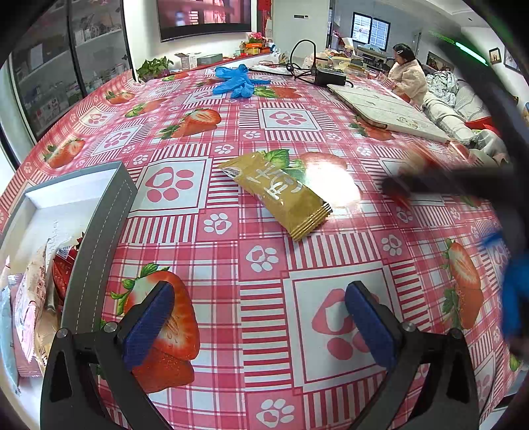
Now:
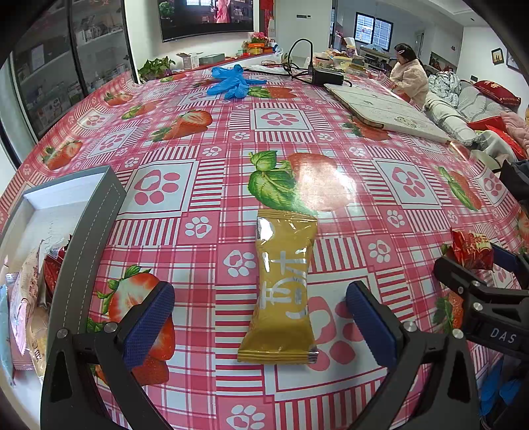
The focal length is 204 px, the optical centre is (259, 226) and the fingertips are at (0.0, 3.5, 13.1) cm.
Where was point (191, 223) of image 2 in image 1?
[209, 219]
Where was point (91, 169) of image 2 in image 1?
[98, 166]
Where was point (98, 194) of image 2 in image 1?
[111, 190]
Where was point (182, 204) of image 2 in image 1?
[198, 201]
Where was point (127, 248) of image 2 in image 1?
[142, 246]
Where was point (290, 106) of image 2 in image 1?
[296, 106]
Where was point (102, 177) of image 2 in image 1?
[115, 173]
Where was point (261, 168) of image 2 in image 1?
[275, 166]
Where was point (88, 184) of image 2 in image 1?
[98, 180]
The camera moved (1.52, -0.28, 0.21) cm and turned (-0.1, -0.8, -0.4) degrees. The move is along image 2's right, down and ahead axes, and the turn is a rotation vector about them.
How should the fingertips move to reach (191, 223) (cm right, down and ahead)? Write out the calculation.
Same point in image 1: (209, 219)
Lens distortion: too large to triangulate
Depth ≈ 13.8 cm
Right of the camera ≈ -4.8 cm
Down from the camera ≈ -0.2 cm
Offset = (right, down, depth) − fingertips = (-4.8, -0.2, 13.8) − (0.0, 3.5, 13.1) = (-4.8, -3.7, 0.7) cm
Between the fingers? no
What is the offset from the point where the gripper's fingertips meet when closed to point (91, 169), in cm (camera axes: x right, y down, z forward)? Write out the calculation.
Same point in image 1: (98, 166)
Lens distortion: too large to triangulate
Depth ≈ 12.9 cm
Right of the camera ≈ -14.9 cm
Down from the camera ≈ -5.0 cm
Offset = (right, down, depth) − fingertips = (-14.9, -5.0, 12.9) − (0.0, 3.5, 13.1) = (-14.9, -8.5, -0.2) cm
Between the fingers? no
